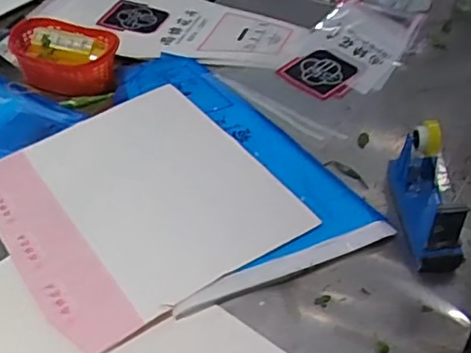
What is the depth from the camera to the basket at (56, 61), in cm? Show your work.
Edge pixels: (8, 45), (114, 69)
Real size across the line of sight ~ 21.3 cm
Apparent size = sqrt((114 - 8)**2 + (69 - 45)**2) = 109 px
Focal length ~ 580 px
Distance = focal length * real size / apparent size = 580 * 21.3 / 109 = 113.3 cm
